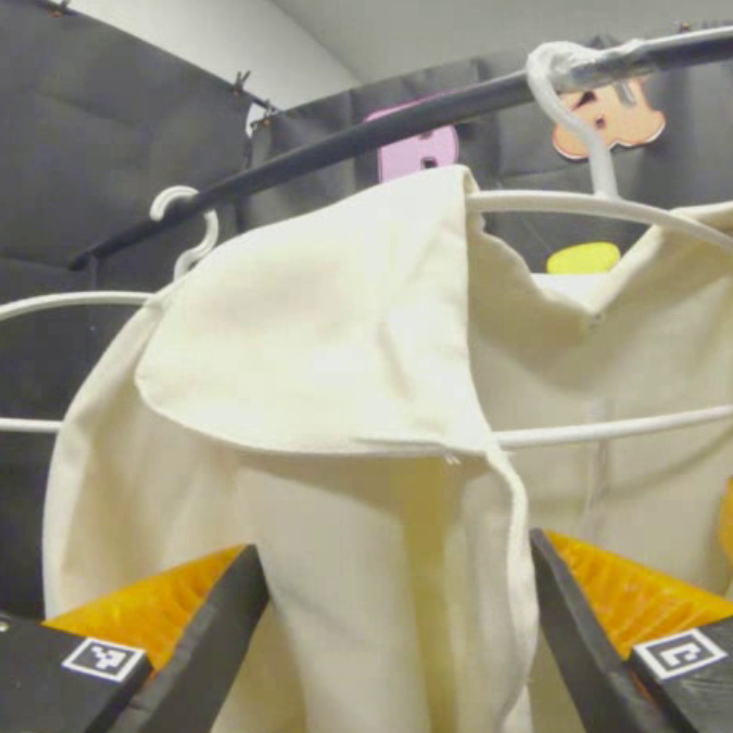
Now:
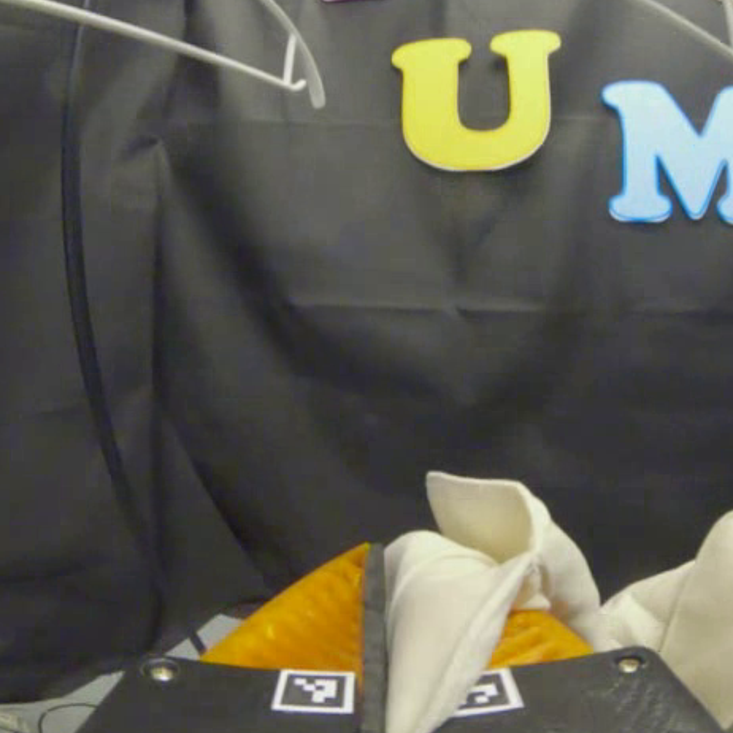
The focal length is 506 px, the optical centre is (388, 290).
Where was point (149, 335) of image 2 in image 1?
hidden
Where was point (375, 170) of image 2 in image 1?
hidden
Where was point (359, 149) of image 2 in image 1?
hidden
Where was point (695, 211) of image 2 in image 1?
out of view
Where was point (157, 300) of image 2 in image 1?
hidden
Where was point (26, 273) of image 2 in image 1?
hidden
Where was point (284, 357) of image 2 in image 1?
hidden
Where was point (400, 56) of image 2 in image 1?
hidden
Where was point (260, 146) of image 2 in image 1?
hidden
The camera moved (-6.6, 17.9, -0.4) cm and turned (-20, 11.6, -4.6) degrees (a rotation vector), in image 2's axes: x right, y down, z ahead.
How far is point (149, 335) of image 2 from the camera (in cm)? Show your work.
Match in image 1: hidden, so can't triangulate
Estimated depth ≈ 98.0 cm
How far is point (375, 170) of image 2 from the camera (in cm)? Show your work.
Match in image 1: hidden, so can't triangulate
Estimated depth ≈ 89.9 cm
